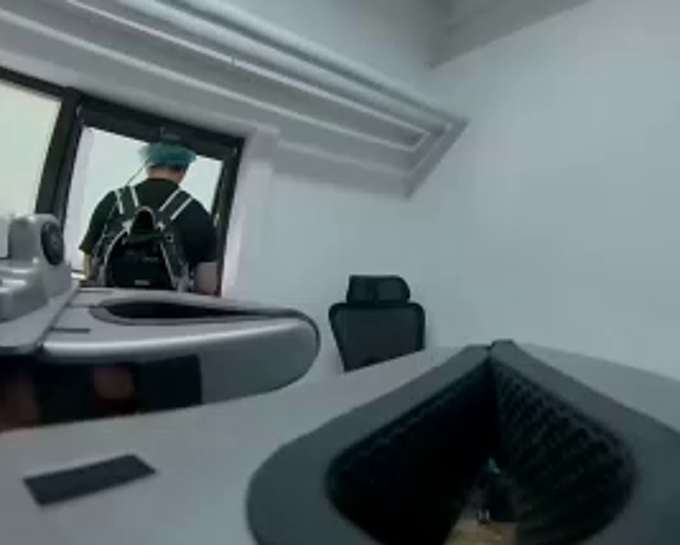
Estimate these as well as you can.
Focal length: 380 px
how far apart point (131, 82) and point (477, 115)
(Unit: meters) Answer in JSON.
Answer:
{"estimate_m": 1.82}
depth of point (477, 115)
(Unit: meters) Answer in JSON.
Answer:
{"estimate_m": 1.96}
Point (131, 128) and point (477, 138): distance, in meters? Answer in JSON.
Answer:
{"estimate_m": 1.86}
